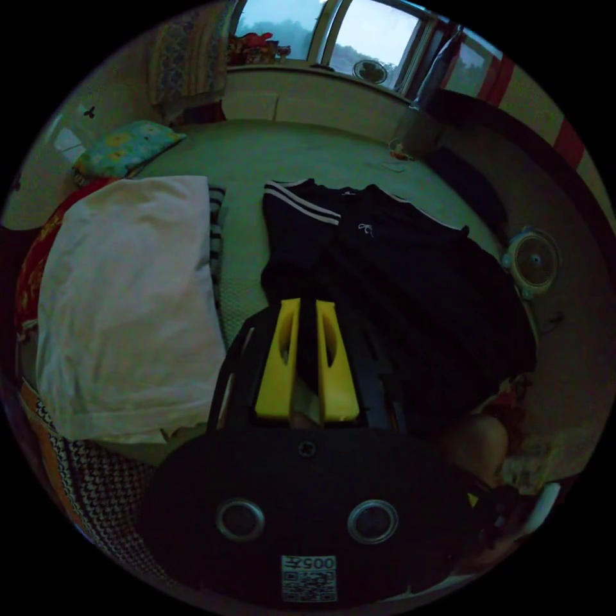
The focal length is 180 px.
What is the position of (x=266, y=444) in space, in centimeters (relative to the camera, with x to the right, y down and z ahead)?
(-1.4, 4.2, 4.8)

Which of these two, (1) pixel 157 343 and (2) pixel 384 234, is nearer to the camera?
(1) pixel 157 343

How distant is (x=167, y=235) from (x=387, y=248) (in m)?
0.48

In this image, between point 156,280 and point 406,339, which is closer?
point 156,280

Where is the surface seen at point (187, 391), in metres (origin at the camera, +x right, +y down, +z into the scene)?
(-0.181, 0.112, 0.213)

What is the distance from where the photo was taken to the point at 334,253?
385 mm

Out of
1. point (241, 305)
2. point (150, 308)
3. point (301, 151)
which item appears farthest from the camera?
point (301, 151)

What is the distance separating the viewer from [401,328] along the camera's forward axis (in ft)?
1.17

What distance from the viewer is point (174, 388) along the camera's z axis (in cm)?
20.4

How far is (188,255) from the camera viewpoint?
0.783 feet

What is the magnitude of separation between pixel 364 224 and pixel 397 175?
71.2cm

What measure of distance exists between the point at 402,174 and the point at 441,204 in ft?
0.95

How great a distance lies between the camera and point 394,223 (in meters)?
0.47

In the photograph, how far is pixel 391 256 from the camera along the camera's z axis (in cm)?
41.8

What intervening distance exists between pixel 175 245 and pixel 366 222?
0.45 meters

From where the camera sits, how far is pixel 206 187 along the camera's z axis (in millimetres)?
289

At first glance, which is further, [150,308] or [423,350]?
[423,350]

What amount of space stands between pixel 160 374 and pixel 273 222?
0.37 m

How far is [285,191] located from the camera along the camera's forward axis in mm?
396

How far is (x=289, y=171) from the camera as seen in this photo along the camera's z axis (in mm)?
548

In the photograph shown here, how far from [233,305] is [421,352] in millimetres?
403

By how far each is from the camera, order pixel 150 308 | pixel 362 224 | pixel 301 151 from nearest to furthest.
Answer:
pixel 150 308, pixel 362 224, pixel 301 151

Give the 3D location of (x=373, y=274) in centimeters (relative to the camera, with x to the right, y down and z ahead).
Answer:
(14.1, -8.9, 38.8)
